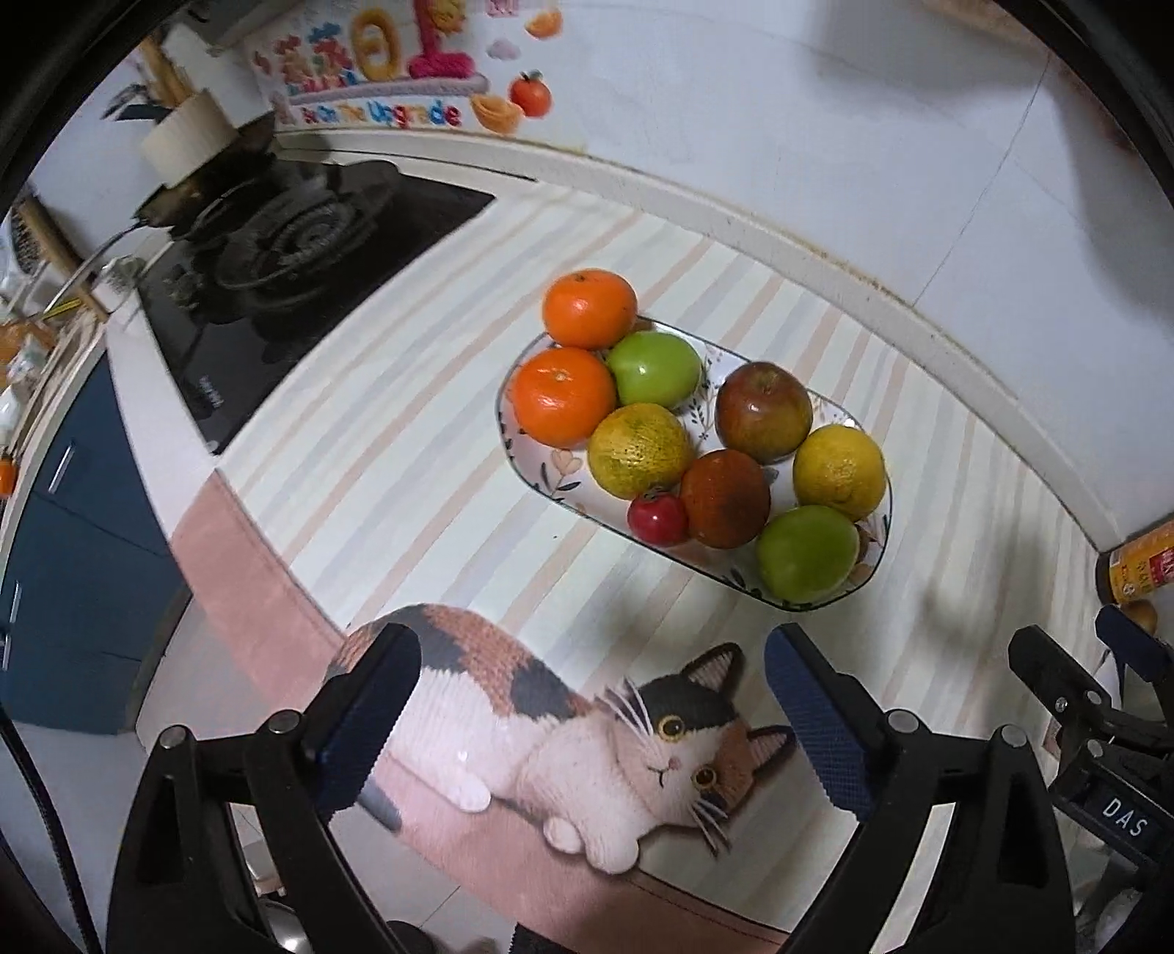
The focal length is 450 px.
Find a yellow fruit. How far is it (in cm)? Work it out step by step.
Pixel: (642, 448)
Edge pixels: (588, 466), (687, 434)
Size in pixels = sqrt((687 - 588)^2 + (466 - 434)^2) = 104 px
True size: about 5.7 cm
Depth = focal length * true size / size in pixels = 450 * 5.7 / 104 = 24.7 cm
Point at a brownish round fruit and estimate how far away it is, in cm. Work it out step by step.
Pixel: (723, 488)
Edge pixels: (712, 451), (739, 545)
Size in pixels = sqrt((739 - 712)^2 + (545 - 451)^2) = 98 px
True size: about 5.3 cm
Depth = focal length * true size / size in pixels = 450 * 5.3 / 98 = 24.3 cm
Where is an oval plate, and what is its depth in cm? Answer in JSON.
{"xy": [560, 475], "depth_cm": 28.3}
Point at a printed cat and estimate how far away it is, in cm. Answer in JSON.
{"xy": [491, 723], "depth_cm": 23.9}
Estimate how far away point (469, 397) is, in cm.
32.1
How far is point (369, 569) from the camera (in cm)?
27.3
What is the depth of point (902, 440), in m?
0.309
